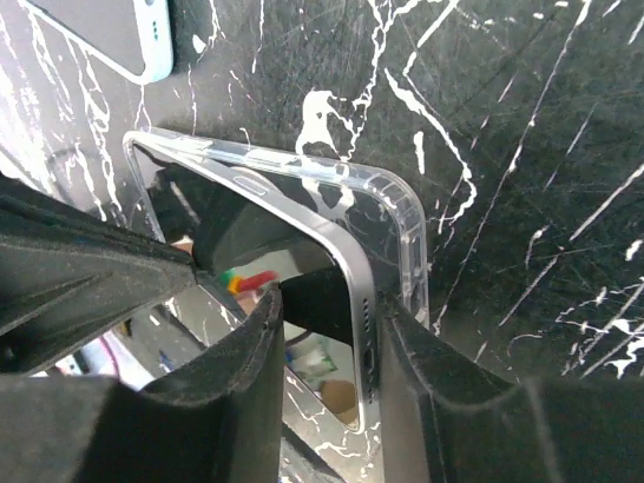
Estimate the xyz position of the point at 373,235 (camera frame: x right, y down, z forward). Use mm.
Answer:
(16, -2, 142)

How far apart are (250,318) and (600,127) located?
85 mm

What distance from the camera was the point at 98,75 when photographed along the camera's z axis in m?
0.224

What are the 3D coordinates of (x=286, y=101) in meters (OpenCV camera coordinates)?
(-0.011, -0.043, 0.142)

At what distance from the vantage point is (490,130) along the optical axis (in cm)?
10.1

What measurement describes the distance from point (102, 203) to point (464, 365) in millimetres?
287

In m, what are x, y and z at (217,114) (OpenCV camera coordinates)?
(-0.038, -0.046, 0.170)

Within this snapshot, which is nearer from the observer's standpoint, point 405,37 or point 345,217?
point 405,37

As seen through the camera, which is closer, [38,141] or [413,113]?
[413,113]

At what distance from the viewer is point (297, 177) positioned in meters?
0.152

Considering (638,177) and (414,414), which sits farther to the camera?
(638,177)

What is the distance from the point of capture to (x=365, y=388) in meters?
0.146

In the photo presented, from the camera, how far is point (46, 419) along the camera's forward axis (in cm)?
3.3

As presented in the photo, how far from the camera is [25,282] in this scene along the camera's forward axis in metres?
0.171

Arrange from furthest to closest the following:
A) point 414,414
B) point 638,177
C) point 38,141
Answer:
1. point 38,141
2. point 638,177
3. point 414,414

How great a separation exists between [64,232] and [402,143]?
0.419ft

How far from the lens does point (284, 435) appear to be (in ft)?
0.339

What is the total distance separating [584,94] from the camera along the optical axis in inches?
3.32

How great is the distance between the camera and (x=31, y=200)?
0.173 m

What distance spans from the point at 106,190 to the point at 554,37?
0.897 feet

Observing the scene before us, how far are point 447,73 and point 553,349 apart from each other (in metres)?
0.074

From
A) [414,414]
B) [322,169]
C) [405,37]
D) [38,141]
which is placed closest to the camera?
[414,414]
